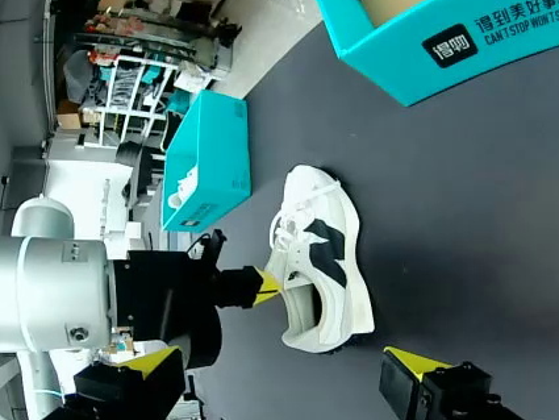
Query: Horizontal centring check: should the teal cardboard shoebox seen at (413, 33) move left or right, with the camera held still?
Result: Left.
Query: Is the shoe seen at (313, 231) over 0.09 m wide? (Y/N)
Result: Y.
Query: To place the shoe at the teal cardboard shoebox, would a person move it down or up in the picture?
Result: Up.
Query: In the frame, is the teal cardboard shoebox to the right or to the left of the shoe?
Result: Right.
